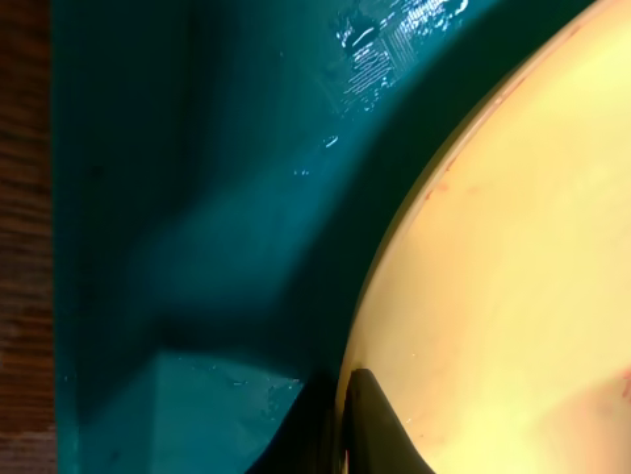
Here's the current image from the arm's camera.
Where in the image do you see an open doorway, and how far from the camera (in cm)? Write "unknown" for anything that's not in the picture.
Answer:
unknown
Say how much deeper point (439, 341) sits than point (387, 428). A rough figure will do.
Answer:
4 cm
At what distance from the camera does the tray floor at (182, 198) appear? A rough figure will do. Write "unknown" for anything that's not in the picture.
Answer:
8 cm
